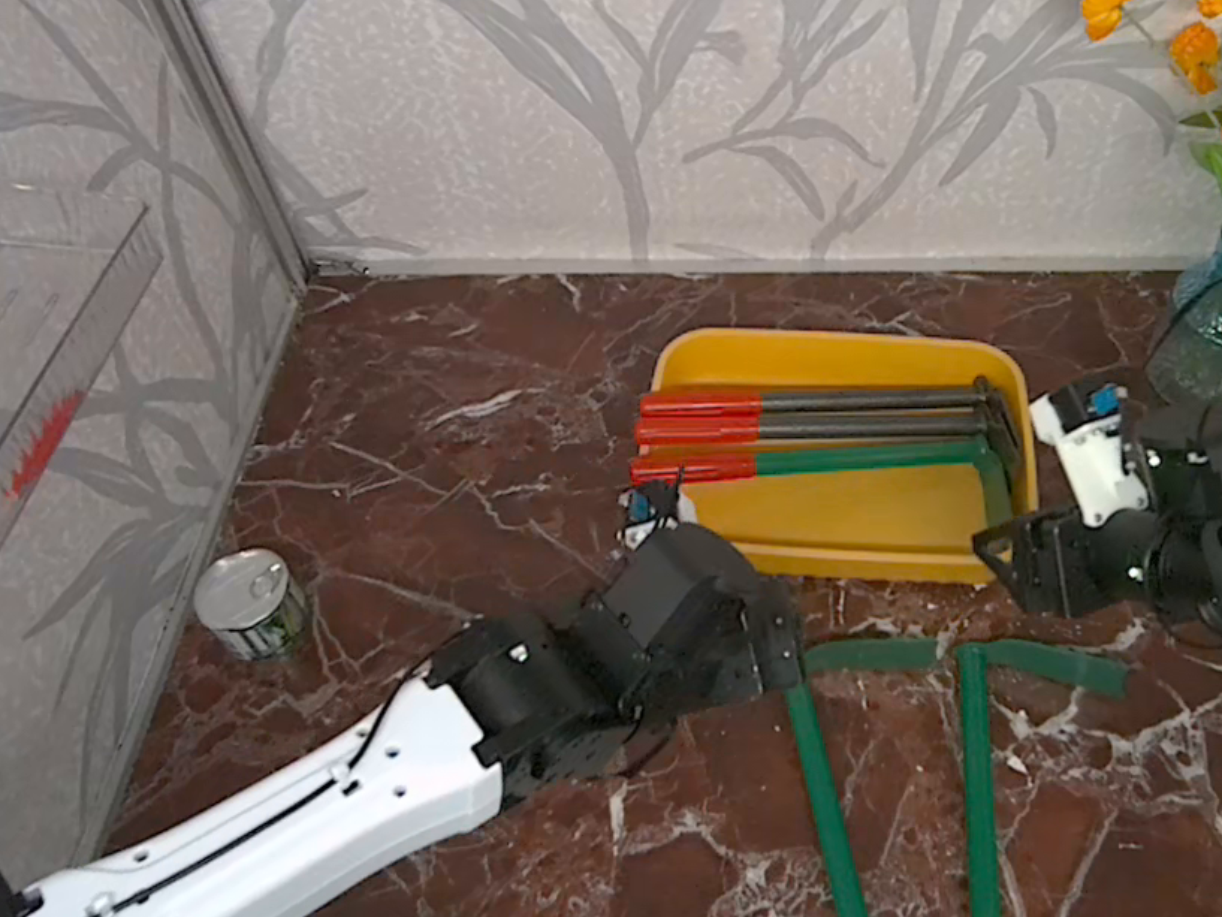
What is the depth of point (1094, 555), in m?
0.695
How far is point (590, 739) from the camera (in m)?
0.538
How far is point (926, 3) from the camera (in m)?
1.031
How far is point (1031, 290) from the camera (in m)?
1.218
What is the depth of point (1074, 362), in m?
1.149
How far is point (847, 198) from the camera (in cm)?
121.3
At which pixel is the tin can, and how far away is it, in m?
(247, 597), 0.919 m
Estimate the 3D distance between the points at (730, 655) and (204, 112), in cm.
77.7
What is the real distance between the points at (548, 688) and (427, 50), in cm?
74.3
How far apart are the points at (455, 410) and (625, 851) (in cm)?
47.6
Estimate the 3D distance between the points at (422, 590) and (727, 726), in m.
0.304
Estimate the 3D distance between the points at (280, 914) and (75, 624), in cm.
57.5
